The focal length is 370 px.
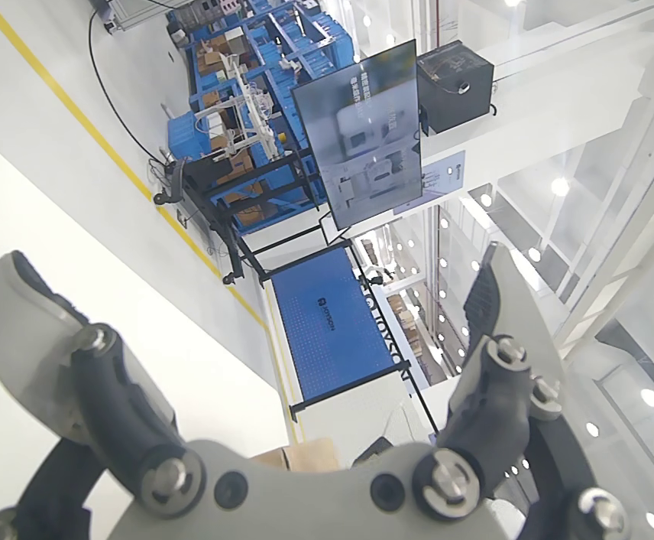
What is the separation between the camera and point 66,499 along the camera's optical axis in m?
0.070

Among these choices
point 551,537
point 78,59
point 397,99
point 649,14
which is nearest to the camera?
point 551,537

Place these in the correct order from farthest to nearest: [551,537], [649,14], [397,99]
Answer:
[649,14], [397,99], [551,537]

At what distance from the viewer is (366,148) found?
2.654 meters

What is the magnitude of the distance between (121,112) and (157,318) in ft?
7.203

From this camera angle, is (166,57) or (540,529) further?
(166,57)

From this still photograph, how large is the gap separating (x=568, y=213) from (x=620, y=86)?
1667 mm

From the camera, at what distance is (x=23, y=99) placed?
4.312 feet

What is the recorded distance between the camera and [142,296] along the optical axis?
51.5 cm

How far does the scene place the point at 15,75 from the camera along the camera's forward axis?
1.300m

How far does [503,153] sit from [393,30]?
8.518ft

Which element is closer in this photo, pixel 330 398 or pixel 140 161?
pixel 140 161

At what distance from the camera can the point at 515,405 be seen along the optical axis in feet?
0.247

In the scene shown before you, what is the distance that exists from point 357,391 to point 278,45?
150.82 inches

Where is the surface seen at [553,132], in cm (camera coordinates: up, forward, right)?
(137.8, 359.6, 229.6)

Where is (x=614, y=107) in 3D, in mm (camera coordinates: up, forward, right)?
(1657, 3591, 2972)

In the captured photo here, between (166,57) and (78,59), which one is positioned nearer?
(78,59)

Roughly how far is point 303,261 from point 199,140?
195.4cm

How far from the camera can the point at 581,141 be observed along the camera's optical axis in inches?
150.98

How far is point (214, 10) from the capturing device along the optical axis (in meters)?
3.973

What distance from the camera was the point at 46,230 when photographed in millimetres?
354

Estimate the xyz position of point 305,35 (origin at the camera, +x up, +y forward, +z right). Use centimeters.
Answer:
(278.0, 406.3, -24.4)

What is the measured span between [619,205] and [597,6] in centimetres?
219.3
